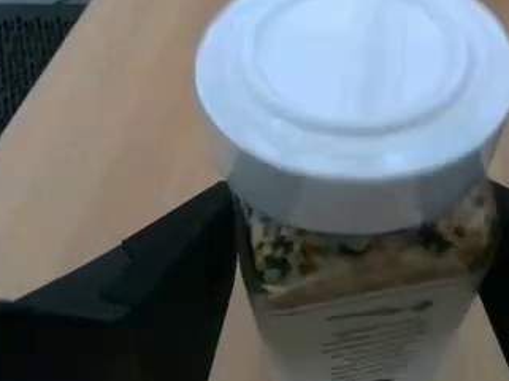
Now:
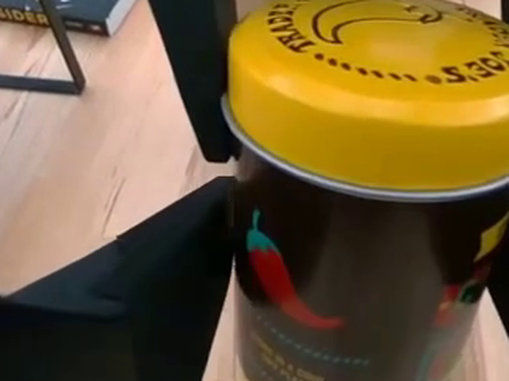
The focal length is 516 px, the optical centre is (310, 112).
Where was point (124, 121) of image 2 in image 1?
hidden
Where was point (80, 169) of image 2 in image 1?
hidden
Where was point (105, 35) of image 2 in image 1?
hidden
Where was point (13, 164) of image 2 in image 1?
hidden
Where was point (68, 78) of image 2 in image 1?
hidden
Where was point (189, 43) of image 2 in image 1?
moved
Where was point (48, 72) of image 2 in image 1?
hidden
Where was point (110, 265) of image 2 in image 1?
on the gripper
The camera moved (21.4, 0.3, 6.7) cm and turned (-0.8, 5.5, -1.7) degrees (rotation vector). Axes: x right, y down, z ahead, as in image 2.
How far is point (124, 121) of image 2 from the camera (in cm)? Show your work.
Match in image 1: hidden, so can't triangulate
Depth by eye ≈ 33.3 cm
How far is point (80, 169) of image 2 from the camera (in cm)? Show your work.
Match in image 1: hidden, so can't triangulate
Depth by eye ≈ 30.8 cm
